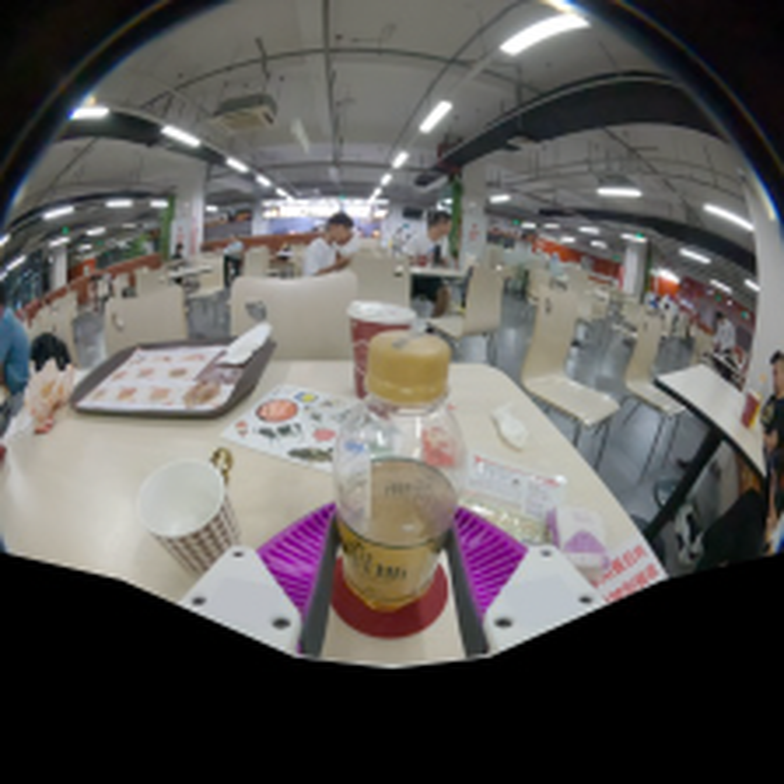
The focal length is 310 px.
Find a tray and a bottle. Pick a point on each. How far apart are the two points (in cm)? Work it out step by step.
Tray: pixel (257, 362), depth ≈ 45.6 cm
Bottle: pixel (397, 463), depth ≈ 9.6 cm
Offset across the image ≈ 23.1 cm
Depth offset = 45.6 − 9.6 = 36.0 cm
Straight-line distance = √(offset across the image² + depth offset²) = √(23.1² + 36.0²) = 42.8 cm
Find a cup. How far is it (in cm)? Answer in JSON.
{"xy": [183, 505], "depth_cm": 20.1}
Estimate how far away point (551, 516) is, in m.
0.243
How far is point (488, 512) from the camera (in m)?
0.264
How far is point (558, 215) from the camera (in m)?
6.013
